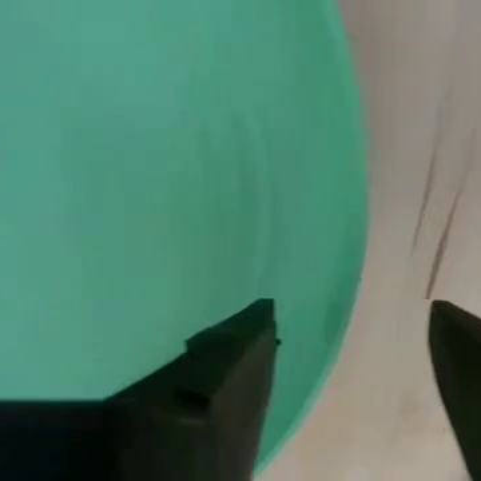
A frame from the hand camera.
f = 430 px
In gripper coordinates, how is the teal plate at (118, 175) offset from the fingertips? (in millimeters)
65 mm left / 30 mm up / 33 mm forward.
